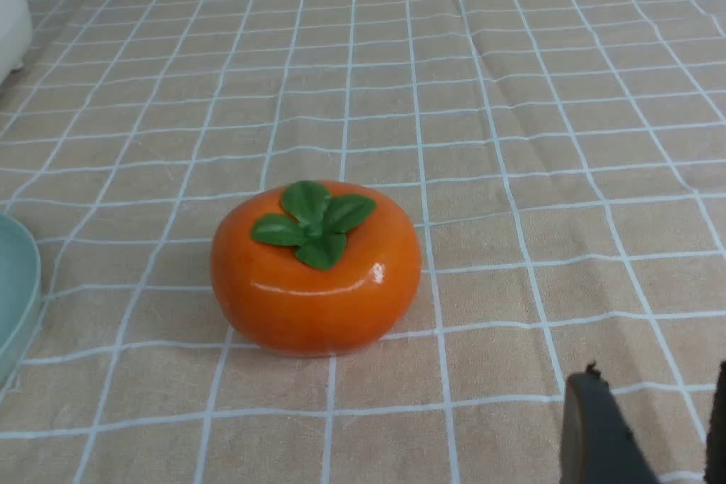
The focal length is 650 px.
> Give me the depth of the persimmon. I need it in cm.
25.2 cm
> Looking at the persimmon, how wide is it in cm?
8.8 cm
